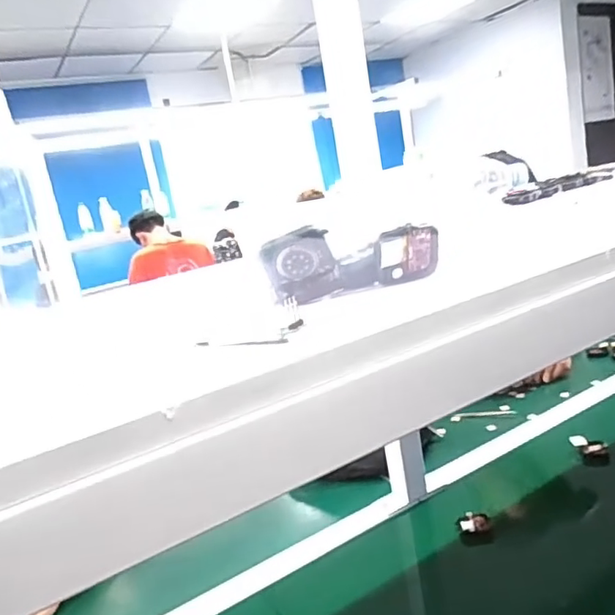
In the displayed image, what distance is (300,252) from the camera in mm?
331

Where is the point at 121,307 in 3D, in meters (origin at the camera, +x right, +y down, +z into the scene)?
(-0.172, 0.000, 0.513)

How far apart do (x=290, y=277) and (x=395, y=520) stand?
61.5 centimetres

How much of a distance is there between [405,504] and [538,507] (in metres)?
0.599

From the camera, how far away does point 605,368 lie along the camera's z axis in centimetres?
123.0

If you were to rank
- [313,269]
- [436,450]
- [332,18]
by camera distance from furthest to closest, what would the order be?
[436,450] > [332,18] > [313,269]

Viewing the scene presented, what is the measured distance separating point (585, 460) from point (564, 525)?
0.436 metres

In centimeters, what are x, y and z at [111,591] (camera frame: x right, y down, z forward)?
(-29.1, 42.2, 82.1)

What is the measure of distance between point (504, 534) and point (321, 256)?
3.802ft

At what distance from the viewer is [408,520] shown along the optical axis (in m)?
0.846

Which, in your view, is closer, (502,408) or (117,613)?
(117,613)

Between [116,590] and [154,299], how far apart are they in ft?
1.745

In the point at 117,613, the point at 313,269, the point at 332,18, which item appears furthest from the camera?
the point at 117,613

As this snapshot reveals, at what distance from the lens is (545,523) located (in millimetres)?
1250

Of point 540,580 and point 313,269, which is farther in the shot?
point 540,580

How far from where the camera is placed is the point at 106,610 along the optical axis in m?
0.808

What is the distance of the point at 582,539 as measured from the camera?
121.1 cm

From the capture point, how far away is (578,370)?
1260 mm

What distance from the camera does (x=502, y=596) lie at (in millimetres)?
1213

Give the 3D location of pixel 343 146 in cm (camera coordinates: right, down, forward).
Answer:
(4.8, -21.8, 74.6)

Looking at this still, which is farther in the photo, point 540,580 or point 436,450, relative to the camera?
point 540,580

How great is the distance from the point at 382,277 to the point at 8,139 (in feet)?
1.055

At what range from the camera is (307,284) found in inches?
13.97
